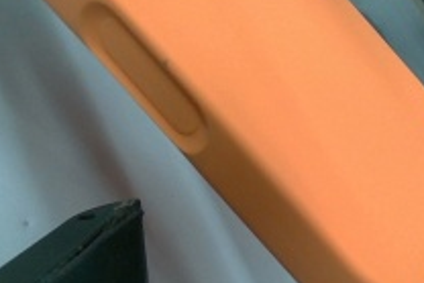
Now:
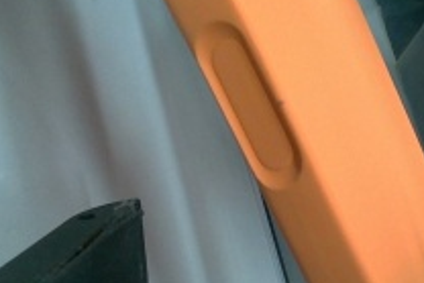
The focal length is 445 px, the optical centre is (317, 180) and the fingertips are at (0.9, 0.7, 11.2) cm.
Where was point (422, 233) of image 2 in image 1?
[422, 167]
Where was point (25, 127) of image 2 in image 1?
[47, 177]
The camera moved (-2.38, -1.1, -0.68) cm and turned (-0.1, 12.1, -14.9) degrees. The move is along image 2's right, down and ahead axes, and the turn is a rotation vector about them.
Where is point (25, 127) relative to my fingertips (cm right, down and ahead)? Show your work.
Same point in image 1: (47, 177)
Lens distortion: small
Without the rotation = (47, 177) rotated by (0.1, -12.1, 14.9) degrees = (-89, 81)
Parallax in x = -89 - 25 = -114 px
Pixels from centre = -89 - 317 = -406 px
Depth = (focal length * move right - pixels from centre * move ahead) / parallax = (445 * (-2.38) - (-406) * (-0.68)) / (-114) = (-1059.1 - 276.08) / (-114) = -1335.18 / (-114) = 11.7 cm
Right of the camera = (x - centre x) * depth / focal length = (25 - 317) * 11.7 / 445 = -7.7 cm
Down from the camera = (y - centre y) * depth / focal length = (127 - 180) * 11.7 / 445 = -1.4 cm
From the fingertips = (right, down, depth) - fingertips = (-7.7, -1.4, 11.7) - (0.9, 0.7, 11.2) = (-8.6, -2.1, 0.5) cm
Between the fingers? no
